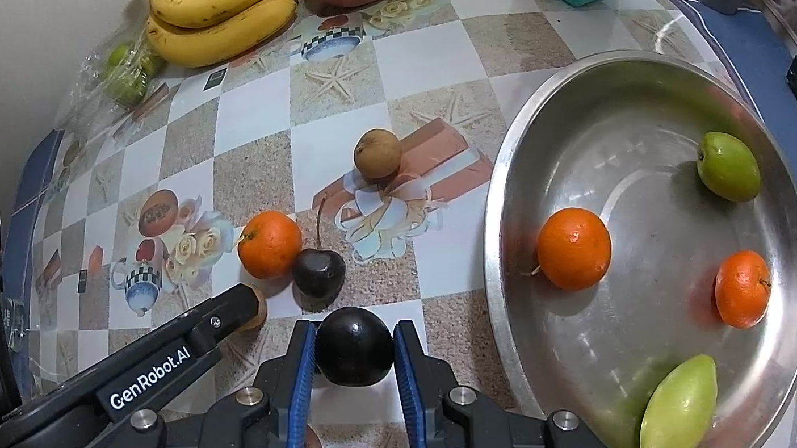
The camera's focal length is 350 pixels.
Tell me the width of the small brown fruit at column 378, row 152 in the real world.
0.027m.
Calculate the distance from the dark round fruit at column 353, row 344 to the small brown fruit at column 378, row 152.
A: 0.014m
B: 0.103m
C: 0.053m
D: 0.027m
B
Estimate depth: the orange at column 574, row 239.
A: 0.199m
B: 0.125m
B
